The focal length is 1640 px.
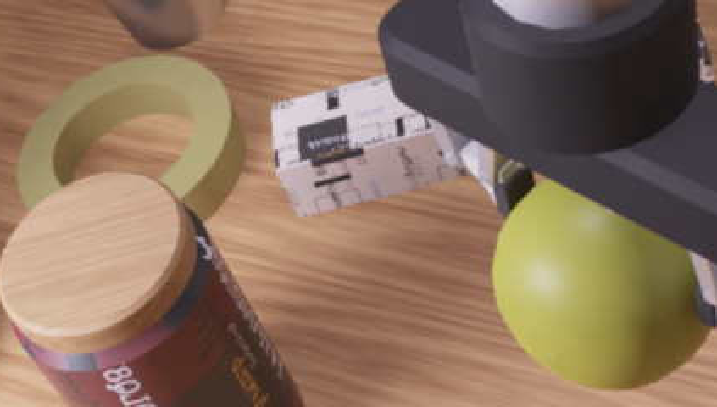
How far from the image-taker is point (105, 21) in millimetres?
912

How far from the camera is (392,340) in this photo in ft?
2.36

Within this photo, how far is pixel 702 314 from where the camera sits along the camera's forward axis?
19.91 inches

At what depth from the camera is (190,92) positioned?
82.0 cm

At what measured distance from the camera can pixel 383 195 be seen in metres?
0.77

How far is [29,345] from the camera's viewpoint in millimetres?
609
